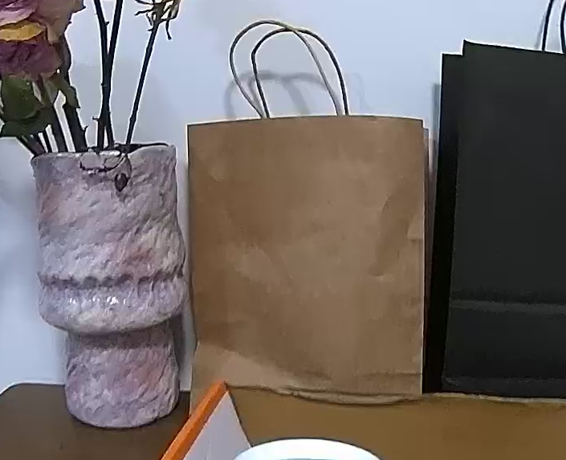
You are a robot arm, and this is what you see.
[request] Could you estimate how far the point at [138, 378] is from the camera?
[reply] 49.3 cm
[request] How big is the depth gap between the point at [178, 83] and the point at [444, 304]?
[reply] 9.8 cm
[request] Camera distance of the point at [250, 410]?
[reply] 42.4 cm
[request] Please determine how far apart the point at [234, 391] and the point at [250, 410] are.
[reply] 1.9 cm
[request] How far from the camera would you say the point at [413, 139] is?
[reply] 49.0 cm
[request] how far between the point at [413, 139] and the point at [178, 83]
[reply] 22.5 cm
